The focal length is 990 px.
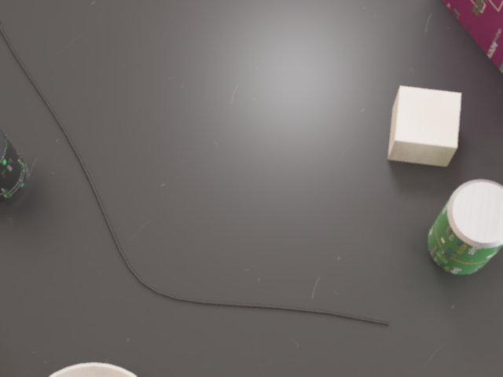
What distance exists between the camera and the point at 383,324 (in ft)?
3.291

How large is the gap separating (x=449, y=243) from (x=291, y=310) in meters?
0.177

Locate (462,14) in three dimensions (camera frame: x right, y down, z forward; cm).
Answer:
(23.1, -19.1, 108.7)

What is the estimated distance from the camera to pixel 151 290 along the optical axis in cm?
101.6

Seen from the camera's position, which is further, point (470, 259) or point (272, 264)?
point (272, 264)

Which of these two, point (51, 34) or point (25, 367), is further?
point (51, 34)

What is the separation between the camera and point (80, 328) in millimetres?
1008

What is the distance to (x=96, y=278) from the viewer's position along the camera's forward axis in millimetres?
1023

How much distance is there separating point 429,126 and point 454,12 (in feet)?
0.559

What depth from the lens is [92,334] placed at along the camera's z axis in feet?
3.300

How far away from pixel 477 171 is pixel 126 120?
14.96 inches

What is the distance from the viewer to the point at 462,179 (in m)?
1.050

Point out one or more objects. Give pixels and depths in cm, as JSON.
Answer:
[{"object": "can", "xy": [468, 228], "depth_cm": 90.8}]

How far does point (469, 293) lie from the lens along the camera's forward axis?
1014 millimetres

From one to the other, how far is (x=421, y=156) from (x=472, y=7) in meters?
0.171

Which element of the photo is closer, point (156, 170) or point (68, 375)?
point (68, 375)

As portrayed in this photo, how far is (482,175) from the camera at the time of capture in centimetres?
105.1

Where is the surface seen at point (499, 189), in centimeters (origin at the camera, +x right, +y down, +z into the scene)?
(23.0, 0.1, 91.9)
